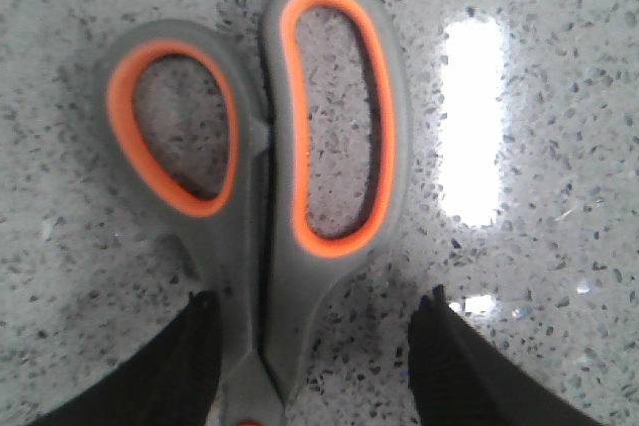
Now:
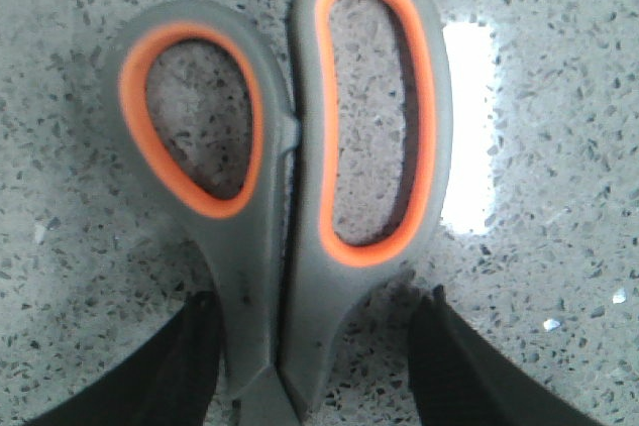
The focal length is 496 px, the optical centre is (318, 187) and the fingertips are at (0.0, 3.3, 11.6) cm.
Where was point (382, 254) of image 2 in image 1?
[351, 245]
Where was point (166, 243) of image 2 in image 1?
[161, 240]
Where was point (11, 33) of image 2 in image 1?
[22, 49]
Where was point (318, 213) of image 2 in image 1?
[290, 209]
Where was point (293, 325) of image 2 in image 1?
[272, 313]
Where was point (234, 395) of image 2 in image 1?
[222, 380]
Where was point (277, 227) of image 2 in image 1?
[254, 223]
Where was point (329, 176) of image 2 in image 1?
[300, 175]
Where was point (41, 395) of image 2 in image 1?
[48, 381]
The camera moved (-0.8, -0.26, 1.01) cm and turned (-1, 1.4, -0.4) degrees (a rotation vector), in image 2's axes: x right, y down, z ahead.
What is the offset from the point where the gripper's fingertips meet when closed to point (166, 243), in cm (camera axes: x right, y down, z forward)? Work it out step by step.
Same point in image 1: (161, 240)
Lens distortion: small
Corrected for the turn = (161, 240) rotated by (1, -1.4, 0.4) degrees = (147, 231)
Parallax in x = 147 - 166 = -19 px
Pixels from centre = 147 - 318 = -171 px
Depth = (focal length * move right - pixels from centre * move ahead) / parallax = (496 * (-0.8) - (-171) * 1.01) / (-19) = (-396.8 - (-172.71)) / (-19) = -224.09 / (-19) = 11.8 cm
Right of the camera = (x - centre x) * depth / focal length = (166 - 318) * 11.8 / 496 = -3.6 cm
Down from the camera = (y - centre y) * depth / focal length = (243 - 187) * 11.8 / 496 = 1.3 cm
Offset = (right, down, depth) - fingertips = (-3.6, 1.3, 11.8) - (0.0, 3.3, 11.6) = (-3.6, -2.0, 0.2) cm
Would closing now pinch that exact spot? maybe
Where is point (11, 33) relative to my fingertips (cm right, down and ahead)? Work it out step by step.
Same point in image 1: (22, 49)
Lens distortion: small
Corrected for the turn = (22, 49) rotated by (1, -1.4, 0.4) degrees = (5, 35)
Parallax in x = 5 - 11 = -6 px, too small to triangulate
Depth by eye ~ 12.0 cm
Right of the camera = (x - centre x) * depth / focal length = (11 - 318) * 12.0 / 496 = -7.4 cm
Down from the camera = (y - centre y) * depth / focal length = (33 - 187) * 12.0 / 496 = -3.7 cm
Offset = (right, down, depth) - fingertips = (-7.4, -3.7, 12.0) - (0.0, 3.3, 11.6) = (-7.4, -7.0, 0.4) cm
Would closing now pinch that exact spot? no
